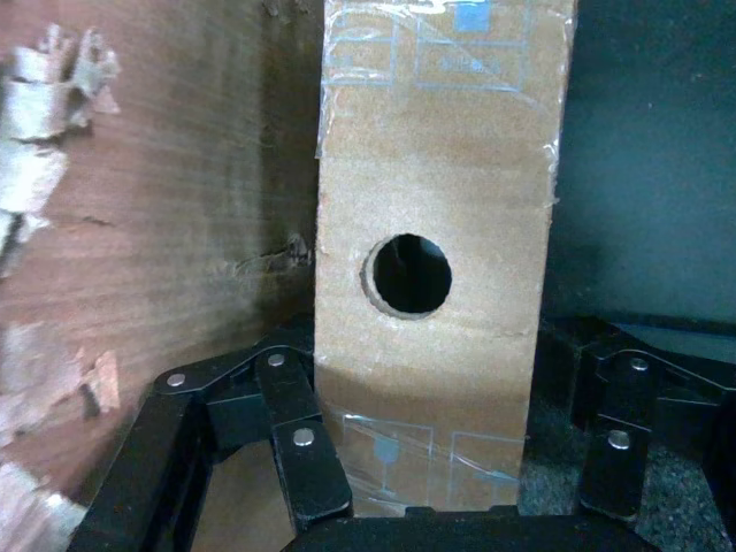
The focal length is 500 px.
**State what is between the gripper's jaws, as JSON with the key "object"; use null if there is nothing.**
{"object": "cardboard box with a round hole"}

**Checking: how far is the spot at pixel (413, 130) from the box at (429, 173) (cm)? Round it. Spell it out.**
one centimetre

**Let me know whether the box at (429, 173) is farther from the camera than 30 centimetres. Yes or no?**
no

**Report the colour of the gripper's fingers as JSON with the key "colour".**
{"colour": "black"}

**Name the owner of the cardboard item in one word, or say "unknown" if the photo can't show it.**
Unknown

